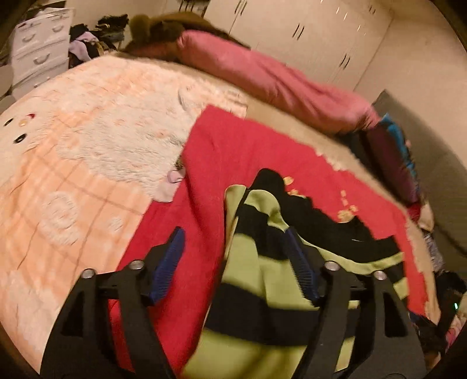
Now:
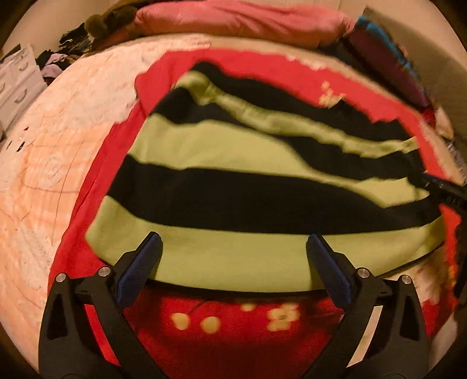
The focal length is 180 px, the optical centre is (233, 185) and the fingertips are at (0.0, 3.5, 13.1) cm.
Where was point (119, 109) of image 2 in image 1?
[156, 174]
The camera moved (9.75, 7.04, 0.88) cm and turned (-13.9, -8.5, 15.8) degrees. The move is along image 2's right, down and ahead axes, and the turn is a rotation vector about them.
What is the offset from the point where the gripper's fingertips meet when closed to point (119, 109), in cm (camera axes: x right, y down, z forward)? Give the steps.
Match in image 1: (156, 174)
Lens distortion: too large to triangulate
Estimated depth ≈ 21.5 cm
Right of the camera ≈ -17.3 cm
Down from the camera ≈ -11.5 cm
Offset = (right, down, depth) − fingertips = (-17.3, -11.5, 21.5) − (0.0, 3.5, 13.1) = (-17.3, -15.0, 8.4) cm
Would the fingertips close on that exact spot? no
